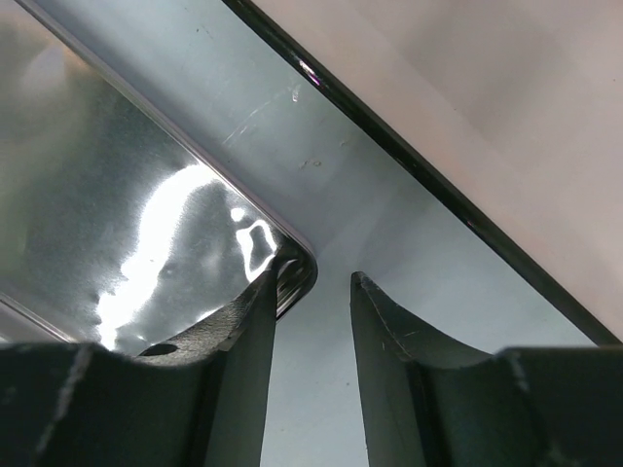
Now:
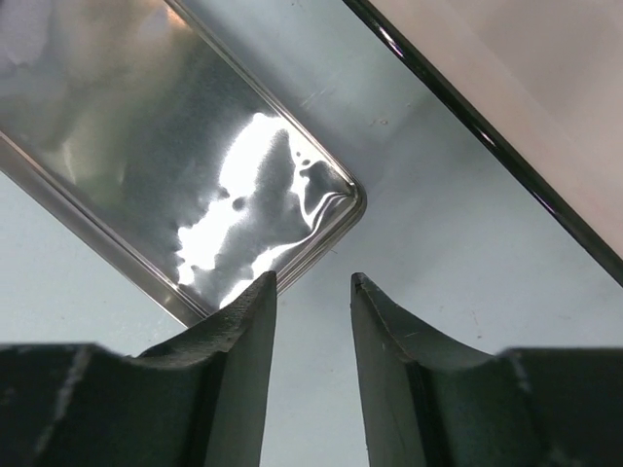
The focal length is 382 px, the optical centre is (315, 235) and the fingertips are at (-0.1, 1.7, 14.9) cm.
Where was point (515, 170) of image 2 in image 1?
[449, 202]
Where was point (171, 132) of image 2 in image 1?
[81, 194]
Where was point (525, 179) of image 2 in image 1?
[458, 209]
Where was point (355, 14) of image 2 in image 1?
[269, 44]
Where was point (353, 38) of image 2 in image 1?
[272, 70]
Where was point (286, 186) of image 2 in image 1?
[224, 249]
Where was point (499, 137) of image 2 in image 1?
[431, 168]
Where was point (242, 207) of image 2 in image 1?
[175, 275]
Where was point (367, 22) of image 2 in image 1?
[283, 55]
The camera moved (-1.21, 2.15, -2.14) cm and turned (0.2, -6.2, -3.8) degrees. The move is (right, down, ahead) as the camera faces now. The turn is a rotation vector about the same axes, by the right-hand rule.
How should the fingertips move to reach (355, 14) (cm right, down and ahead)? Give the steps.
Match in image 1: (269, 44)
Lens distortion: small
Without the rotation = (269, 44) rotated by (-0.2, 6.2, 3.8) degrees = (323, 45)
Shift in x = 323 - 355 = -32 px
Pixels from centre = 323 - 315 = 8 px
Depth = (focal length · move right - pixels from centre · move ahead) / shift = (382 · (-1.21) - 8 · (-2.14)) / (-32) = (-462.22 - (-17.12)) / (-32) = -445.1 / (-32) = 13.9 cm
Right of the camera ≈ 1.5 cm
Down from the camera ≈ -8.2 cm
Offset = (right, down, depth) - fingertips = (1.5, -8.2, 13.9) - (-0.1, 1.7, 14.9) = (1.6, -9.9, -1.0) cm
Between the fingers? no
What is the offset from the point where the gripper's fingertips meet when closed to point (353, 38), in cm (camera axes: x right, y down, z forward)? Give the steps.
Match in image 1: (272, 70)
Lens distortion: small
Without the rotation = (272, 70) rotated by (-0.2, 6.2, 3.8) degrees = (324, 71)
Shift in y = 71 - 38 = 33 px
Pixels from centre = 71 - 235 = -164 px
Depth = (focal length · move down - pixels from centre · move ahead) / shift = (382 · 2.15 - (-164) · (-2.14)) / 33 = (821.3 - 350.96) / 33 = 470.34 / 33 = 14.3 cm
Right of the camera = (x - centre x) · depth / focal length = (353 - 315) · 14.3 / 382 = 1.4 cm
Down from the camera = (y - centre y) · depth / focal length = (38 - 235) · 14.3 / 382 = -7.4 cm
Offset = (right, down, depth) - fingertips = (1.4, -7.4, 14.3) - (-0.1, 1.7, 14.9) = (1.5, -9.1, -0.6) cm
Between the fingers? no
